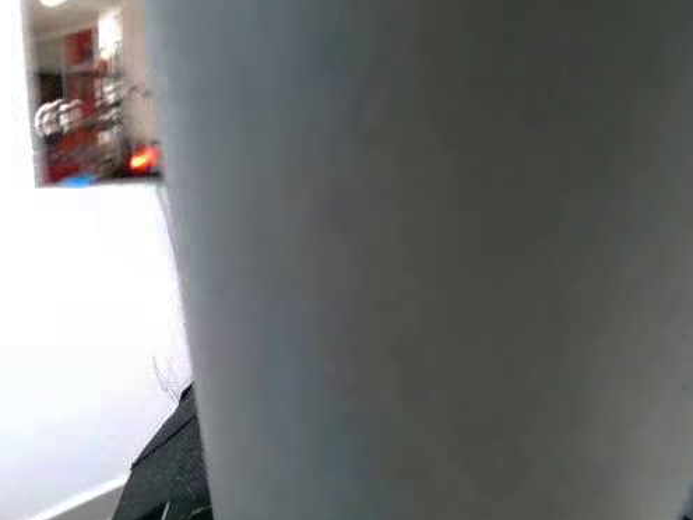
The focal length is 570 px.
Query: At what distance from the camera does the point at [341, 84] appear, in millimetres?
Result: 42 mm.
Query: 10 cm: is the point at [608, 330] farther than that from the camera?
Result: No.
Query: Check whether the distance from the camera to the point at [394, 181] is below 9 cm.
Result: Yes.
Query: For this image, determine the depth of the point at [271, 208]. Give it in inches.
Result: 1.8 in.
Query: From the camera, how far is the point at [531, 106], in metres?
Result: 0.041 m.
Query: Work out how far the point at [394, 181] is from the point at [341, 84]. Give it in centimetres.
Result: 0.8 cm.
